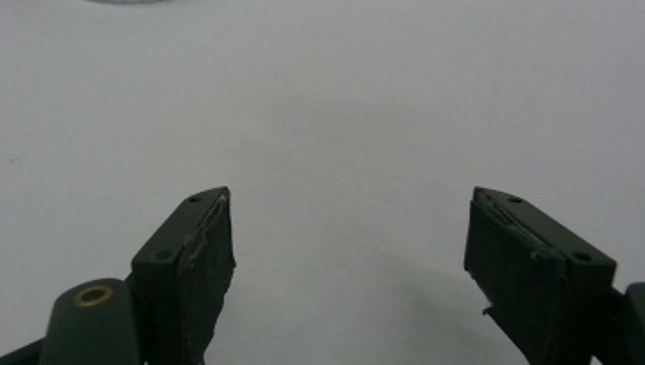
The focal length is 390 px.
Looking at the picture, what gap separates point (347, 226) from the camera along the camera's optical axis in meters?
0.14

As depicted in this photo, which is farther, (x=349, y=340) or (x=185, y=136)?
(x=185, y=136)

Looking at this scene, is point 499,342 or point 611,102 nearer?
point 499,342

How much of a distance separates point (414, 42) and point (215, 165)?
10.8cm

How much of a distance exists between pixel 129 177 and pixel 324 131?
0.261 ft

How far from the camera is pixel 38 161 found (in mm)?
158

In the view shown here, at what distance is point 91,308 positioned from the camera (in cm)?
6.2

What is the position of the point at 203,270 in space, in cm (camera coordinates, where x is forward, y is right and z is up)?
(7.8, -2.4, -1.8)

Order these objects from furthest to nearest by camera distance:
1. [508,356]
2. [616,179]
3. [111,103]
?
[111,103]
[616,179]
[508,356]

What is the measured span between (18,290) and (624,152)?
0.23 metres

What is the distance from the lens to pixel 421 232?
13.7cm

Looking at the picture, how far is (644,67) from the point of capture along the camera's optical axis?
0.17 metres

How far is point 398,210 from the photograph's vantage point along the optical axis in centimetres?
14.1

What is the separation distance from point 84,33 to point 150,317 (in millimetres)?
190

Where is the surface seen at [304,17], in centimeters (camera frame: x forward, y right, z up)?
(19.9, -0.9, 8.3)

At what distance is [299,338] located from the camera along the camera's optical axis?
12.0cm

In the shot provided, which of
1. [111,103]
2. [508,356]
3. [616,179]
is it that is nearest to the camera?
[508,356]

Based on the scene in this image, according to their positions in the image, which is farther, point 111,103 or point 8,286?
point 111,103

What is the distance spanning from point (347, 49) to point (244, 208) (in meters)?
0.09

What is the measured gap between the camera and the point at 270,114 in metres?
0.17

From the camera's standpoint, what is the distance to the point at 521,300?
76 mm

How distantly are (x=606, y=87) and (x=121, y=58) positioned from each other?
219 millimetres

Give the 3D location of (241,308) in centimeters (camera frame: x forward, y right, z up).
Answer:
(12.5, -2.6, -4.1)
